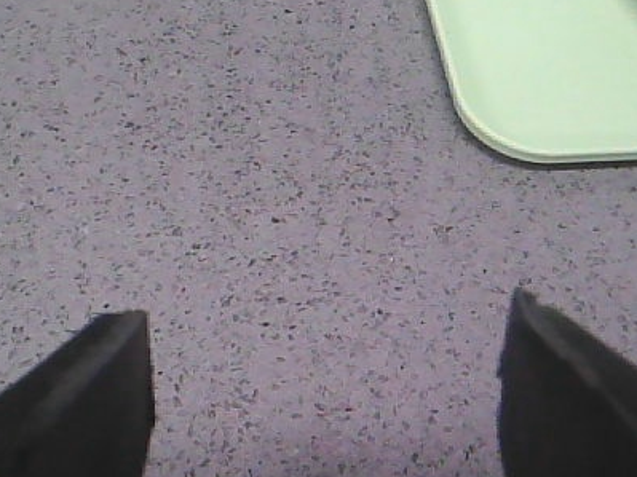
Depth of the spot at pixel <281, 460> from the viewer?
A) 152 mm B) 416 mm C) 252 mm
C)
Depth of the spot at pixel <120, 402> from the viewer?
A) 47 mm B) 102 mm
B)
Depth of the spot at pixel <312, 26> from the viewer?
A) 590 mm B) 358 mm
B)
Depth of the spot at pixel <270, 315> from the viewer?
A) 278 mm B) 129 mm C) 596 mm D) 1279 mm
A)
